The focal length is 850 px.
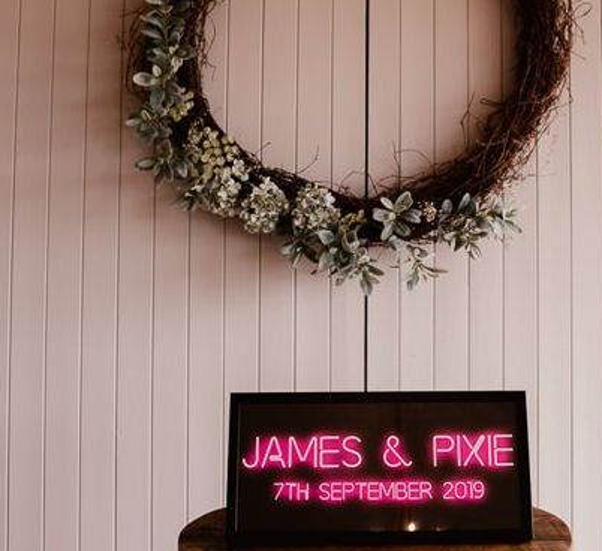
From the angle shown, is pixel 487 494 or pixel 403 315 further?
pixel 403 315

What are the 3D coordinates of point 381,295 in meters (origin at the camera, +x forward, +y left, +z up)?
(1.95, -0.18, -0.04)

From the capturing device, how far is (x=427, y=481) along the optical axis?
1326mm

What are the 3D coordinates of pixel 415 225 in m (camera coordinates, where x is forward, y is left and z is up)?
(1.85, -0.24, 0.11)

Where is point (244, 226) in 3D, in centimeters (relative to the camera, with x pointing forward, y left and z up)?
(184, 12, 11)

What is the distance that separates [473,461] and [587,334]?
2.62ft

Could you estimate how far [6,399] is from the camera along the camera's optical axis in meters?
1.85

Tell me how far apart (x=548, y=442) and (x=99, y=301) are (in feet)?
3.45

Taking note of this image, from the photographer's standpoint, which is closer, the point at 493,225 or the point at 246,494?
the point at 246,494

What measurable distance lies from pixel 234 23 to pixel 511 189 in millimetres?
727

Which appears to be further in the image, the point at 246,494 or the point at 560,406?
the point at 560,406

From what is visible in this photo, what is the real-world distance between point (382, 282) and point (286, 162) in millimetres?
343

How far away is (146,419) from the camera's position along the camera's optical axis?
189 cm

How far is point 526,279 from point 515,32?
56cm

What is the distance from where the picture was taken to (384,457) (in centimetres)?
132

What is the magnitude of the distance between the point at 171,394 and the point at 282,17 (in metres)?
0.88

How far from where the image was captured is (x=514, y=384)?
1995 mm

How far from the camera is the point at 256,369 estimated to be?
6.28ft

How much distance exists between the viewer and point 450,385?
1972 mm

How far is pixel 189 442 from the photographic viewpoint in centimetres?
190

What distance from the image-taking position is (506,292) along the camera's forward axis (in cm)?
199
